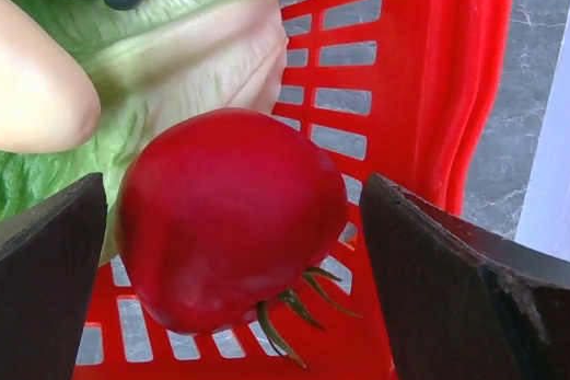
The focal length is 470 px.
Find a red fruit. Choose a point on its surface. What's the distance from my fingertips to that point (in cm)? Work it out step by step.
Where the fingertips would meet: pixel (233, 182), depth ≈ 15.0 cm
Red fruit: pixel (232, 195), depth ≈ 13.7 cm
Forward = object depth − fingertip depth = 13.7 − 15.0 = -1.3 cm
Right of the fingertips ≈ 0.0 cm
Down from the fingertips ≈ 0.3 cm
Straight-line distance = √(forward² + right² + down²) = √((-1.3)² + 0.0² + 0.3²) = 1.3 cm
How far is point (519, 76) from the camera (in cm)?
44.5
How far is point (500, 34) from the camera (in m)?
0.132
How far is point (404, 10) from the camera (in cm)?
14.8
